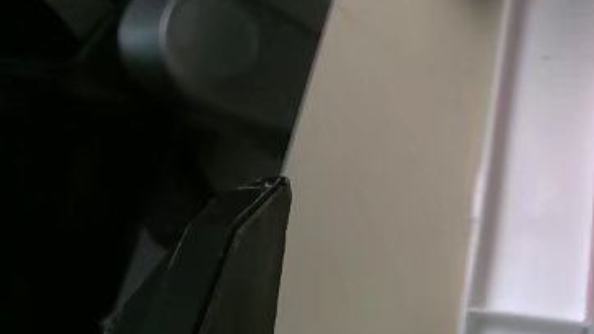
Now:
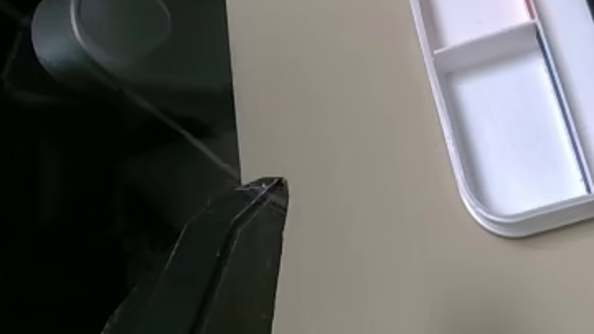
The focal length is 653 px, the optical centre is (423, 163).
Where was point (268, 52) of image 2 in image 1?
[311, 210]
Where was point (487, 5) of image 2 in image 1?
[549, 270]
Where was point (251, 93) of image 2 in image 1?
hidden
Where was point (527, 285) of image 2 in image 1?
out of view
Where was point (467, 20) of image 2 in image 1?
[522, 277]
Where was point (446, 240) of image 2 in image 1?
out of view
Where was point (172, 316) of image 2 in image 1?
on the gripper
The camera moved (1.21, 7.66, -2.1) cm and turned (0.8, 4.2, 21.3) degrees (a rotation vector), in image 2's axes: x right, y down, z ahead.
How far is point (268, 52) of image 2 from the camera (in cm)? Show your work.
Same point in image 1: (311, 210)
Lens distortion: small
Without the rotation = (311, 210) rotated by (-0.8, -4.2, -21.3) degrees = (289, 267)
Shift in y = 267 - 52 = 215 px
Pixels from centre = 267 - 163 = 104 px
Depth = (focal length * move down - pixels from centre * move ahead) / shift = (653 * 7.66 - 104 * (-2.1)) / 215 = (5001.98 - (-218.4)) / 215 = 5220.38 / 215 = 24.3 cm
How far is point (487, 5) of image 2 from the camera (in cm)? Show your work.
Same point in image 1: (549, 270)
Lens distortion: small
Without the rotation = (549, 270) rotated by (-0.8, -4.2, -21.3) degrees = (533, 234)
Shift in y = 234 - 5 = 229 px
Pixels from centre = 234 - 163 = 71 px
Depth = (focal length * move down - pixels from centre * move ahead) / shift = (653 * 7.66 - 71 * (-2.1)) / 229 = (5001.98 - (-149.1)) / 229 = 5151.08 / 229 = 22.5 cm
